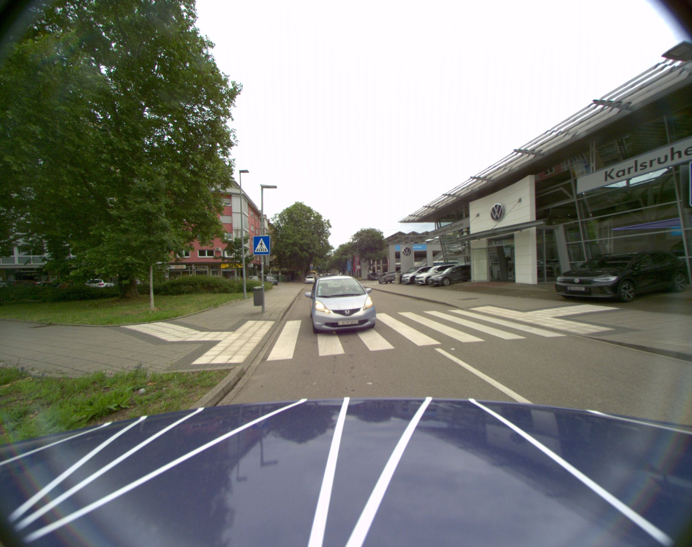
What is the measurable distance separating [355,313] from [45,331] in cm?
1047

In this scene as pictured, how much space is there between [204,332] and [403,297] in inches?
459

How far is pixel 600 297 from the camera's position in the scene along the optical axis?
8225 millimetres

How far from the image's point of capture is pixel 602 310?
7.80 metres

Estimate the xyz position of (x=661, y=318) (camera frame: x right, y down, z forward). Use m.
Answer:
(8.49, 1.14, 6.57)

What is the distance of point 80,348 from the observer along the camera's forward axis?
579 cm

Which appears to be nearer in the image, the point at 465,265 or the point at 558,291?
the point at 558,291

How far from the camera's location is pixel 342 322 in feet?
19.3

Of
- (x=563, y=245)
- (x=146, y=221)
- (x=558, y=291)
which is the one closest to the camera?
(x=558, y=291)

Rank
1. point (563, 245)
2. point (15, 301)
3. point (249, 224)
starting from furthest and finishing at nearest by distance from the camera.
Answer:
point (249, 224)
point (15, 301)
point (563, 245)

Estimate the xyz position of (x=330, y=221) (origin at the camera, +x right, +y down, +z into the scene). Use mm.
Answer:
(-3795, -11970, 53058)

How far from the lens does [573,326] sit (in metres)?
6.53

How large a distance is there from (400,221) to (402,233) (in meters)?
26.0

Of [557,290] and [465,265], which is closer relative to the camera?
[557,290]

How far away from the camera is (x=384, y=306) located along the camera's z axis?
11.9m

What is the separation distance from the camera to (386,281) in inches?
1237

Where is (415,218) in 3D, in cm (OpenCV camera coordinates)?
(754, -640, 2679)

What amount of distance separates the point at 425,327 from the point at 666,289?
30.3 ft

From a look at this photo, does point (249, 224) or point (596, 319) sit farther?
point (249, 224)

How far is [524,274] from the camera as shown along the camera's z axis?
14233mm

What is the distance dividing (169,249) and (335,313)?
830 cm

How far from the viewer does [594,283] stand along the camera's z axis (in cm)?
830

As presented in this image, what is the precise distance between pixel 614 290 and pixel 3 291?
32.6 metres
